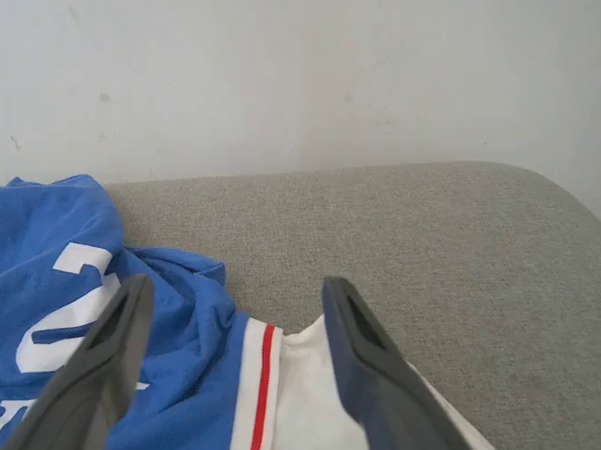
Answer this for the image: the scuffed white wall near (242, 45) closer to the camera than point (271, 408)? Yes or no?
No.
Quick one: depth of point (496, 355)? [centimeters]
26.0 centimeters.
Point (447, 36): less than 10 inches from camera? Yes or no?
No.
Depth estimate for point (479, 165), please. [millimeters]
462 millimeters.
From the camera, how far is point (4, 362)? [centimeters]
22.2 centimeters.
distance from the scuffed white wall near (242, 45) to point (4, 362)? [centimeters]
36.0 centimeters.
